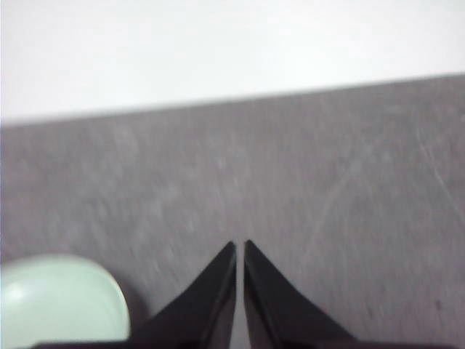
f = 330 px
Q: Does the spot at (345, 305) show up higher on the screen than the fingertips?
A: No.
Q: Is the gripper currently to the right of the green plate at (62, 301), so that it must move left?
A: Yes.
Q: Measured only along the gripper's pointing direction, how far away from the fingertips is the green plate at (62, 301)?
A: 133 mm.
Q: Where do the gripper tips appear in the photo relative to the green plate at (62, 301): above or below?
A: Above.
